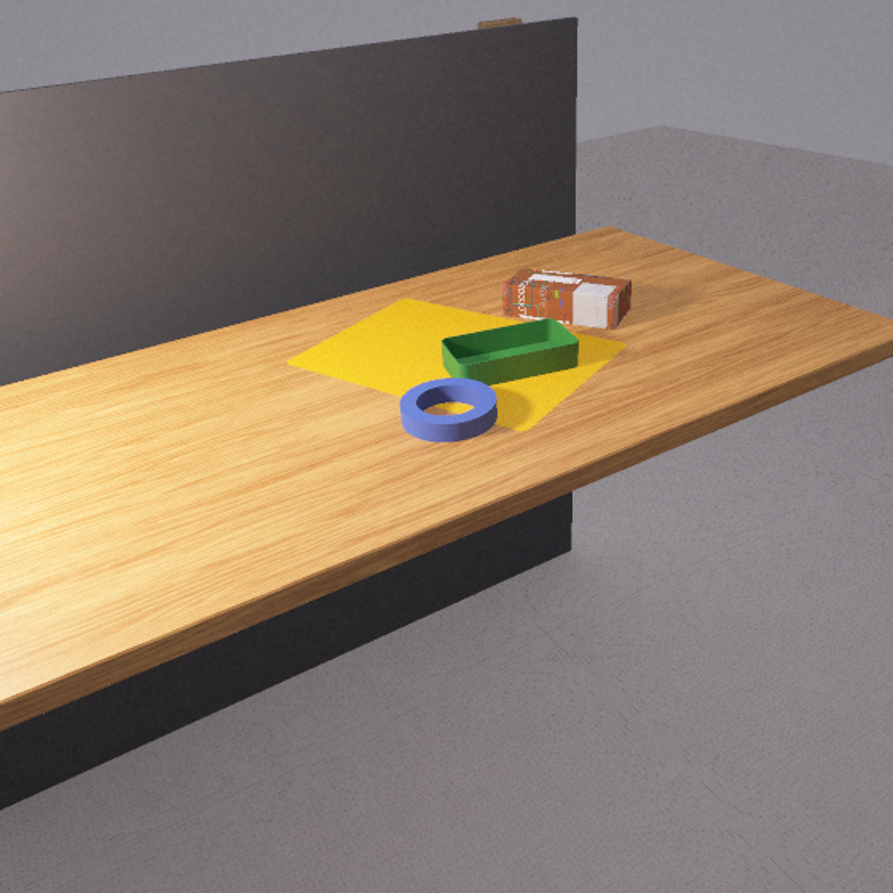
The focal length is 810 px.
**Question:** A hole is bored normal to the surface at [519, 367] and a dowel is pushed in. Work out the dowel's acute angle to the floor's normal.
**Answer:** 90 deg

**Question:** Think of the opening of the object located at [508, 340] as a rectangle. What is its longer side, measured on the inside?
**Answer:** 16 centimetres

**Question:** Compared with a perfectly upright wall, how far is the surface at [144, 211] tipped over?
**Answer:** 0 deg

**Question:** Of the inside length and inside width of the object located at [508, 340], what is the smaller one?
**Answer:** 9 centimetres

